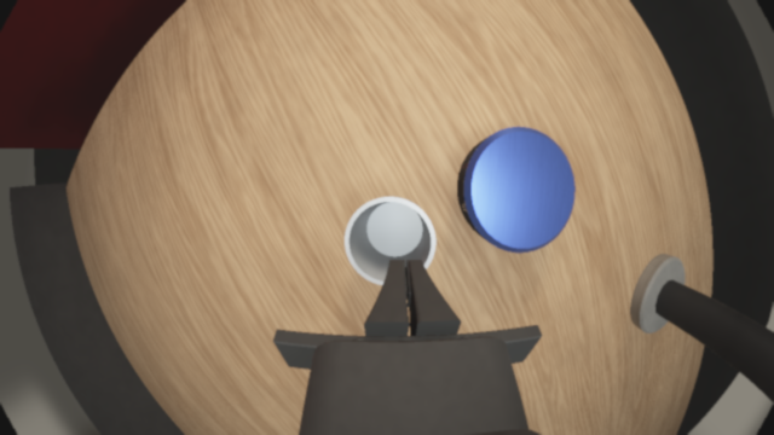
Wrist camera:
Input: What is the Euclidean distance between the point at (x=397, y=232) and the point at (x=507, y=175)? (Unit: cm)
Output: 9
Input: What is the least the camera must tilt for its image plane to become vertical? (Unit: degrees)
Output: 82
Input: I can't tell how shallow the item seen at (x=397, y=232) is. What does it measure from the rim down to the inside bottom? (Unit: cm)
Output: 5
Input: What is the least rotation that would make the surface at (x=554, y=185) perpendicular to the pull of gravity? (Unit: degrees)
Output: 0
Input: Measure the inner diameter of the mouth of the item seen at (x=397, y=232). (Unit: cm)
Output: 5
